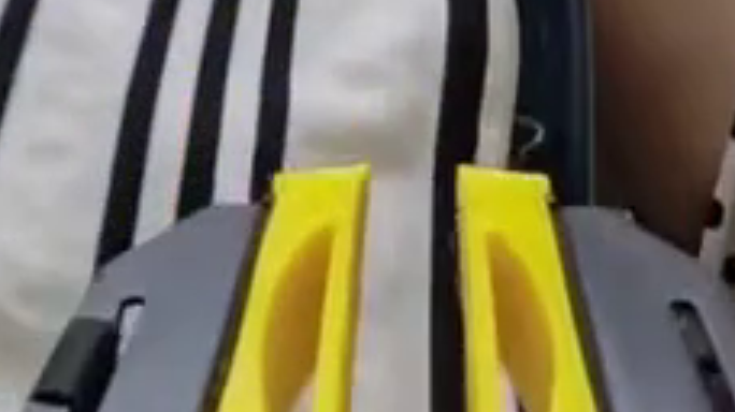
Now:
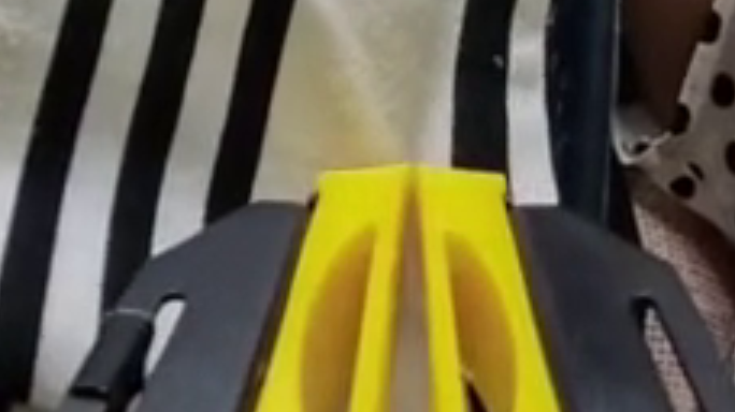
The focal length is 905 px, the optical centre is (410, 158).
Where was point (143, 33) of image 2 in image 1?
hidden
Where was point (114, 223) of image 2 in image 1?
out of view
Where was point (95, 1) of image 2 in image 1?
hidden
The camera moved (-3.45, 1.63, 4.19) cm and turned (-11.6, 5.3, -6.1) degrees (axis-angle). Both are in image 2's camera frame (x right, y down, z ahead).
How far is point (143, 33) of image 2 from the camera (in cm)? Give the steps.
Same point in image 1: hidden, so can't triangulate
Estimated depth ≈ 19.2 cm
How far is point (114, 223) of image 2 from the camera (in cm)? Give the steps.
Same point in image 1: out of view, so can't triangulate
Estimated depth ≈ 17.7 cm
